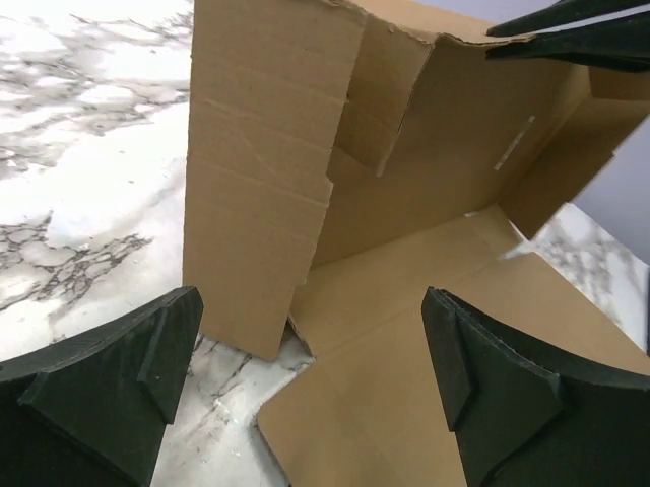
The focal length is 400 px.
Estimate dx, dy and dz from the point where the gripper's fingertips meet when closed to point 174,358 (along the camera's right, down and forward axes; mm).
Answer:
(-43, 17, -22)

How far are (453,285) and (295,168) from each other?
9.37 inches

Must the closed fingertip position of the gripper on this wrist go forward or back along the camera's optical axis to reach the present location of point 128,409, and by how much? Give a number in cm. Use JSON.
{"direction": "back", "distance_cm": 5.0}

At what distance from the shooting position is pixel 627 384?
6.2 centimetres

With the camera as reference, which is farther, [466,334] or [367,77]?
[367,77]

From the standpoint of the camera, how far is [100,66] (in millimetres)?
337

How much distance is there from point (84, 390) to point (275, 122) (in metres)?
0.105

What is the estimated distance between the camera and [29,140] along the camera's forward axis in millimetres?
262

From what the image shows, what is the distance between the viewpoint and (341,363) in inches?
10.12

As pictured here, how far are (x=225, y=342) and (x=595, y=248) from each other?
533 millimetres

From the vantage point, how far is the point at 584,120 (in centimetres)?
36.5

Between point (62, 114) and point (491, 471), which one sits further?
point (62, 114)

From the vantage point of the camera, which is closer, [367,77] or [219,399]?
[367,77]

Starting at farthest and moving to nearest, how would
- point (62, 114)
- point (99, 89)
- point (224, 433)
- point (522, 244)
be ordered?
point (522, 244)
point (99, 89)
point (62, 114)
point (224, 433)

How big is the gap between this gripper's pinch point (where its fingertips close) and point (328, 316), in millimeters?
130

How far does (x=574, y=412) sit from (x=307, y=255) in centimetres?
13.0

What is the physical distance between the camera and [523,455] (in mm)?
77

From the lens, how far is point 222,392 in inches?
8.55

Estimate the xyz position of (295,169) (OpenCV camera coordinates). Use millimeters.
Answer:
(-13, -31, 156)

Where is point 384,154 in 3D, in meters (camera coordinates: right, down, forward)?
(0.025, -0.041, 0.176)

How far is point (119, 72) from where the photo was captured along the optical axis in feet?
1.124

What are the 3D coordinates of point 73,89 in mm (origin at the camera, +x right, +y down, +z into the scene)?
(-199, -124, 307)

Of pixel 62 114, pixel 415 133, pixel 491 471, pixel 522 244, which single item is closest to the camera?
pixel 491 471

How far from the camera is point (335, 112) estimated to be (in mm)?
140

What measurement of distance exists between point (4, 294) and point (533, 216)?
0.452m

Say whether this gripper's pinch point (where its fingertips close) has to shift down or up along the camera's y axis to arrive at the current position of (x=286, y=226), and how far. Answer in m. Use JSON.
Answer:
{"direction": "up", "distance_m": 0.028}
